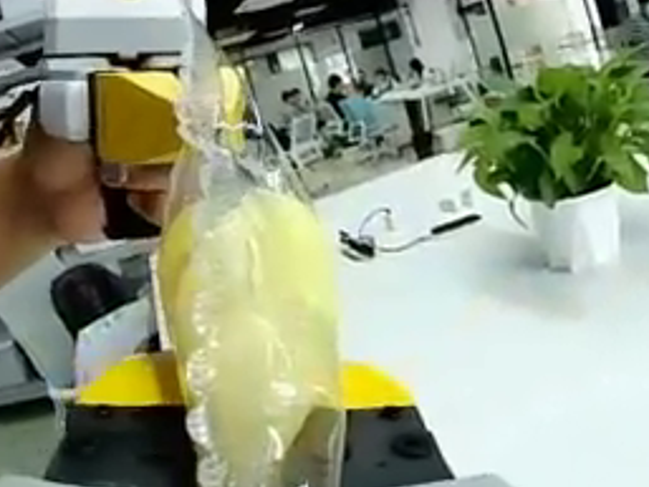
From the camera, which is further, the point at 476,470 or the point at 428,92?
the point at 428,92

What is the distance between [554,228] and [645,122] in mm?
214

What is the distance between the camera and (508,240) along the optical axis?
103.2cm

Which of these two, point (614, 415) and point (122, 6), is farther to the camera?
point (614, 415)

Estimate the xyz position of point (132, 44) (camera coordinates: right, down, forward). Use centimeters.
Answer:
(-8.2, -8.4, 20.7)

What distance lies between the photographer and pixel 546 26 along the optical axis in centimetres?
502.8

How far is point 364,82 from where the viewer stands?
18.979 ft

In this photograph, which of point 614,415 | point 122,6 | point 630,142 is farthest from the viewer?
point 630,142

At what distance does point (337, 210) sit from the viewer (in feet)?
5.454

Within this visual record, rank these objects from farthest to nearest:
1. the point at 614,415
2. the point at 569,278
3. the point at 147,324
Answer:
1. the point at 147,324
2. the point at 569,278
3. the point at 614,415

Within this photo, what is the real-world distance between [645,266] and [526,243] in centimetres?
28.7

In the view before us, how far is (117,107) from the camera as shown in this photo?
14.2cm

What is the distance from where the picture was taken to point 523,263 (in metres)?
0.910

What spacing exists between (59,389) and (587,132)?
1381 mm

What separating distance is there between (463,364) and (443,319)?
0.477ft

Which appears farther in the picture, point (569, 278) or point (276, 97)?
point (276, 97)

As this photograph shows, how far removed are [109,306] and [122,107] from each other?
1.533 meters

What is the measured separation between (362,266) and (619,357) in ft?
2.151

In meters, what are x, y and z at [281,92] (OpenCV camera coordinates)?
(-0.460, -1.653, 5.647)

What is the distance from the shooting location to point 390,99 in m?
5.720

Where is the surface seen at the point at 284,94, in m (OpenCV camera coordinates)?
(-0.433, -1.627, 5.659)

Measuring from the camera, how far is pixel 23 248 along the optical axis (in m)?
0.295

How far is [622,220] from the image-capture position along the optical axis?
36.00 inches
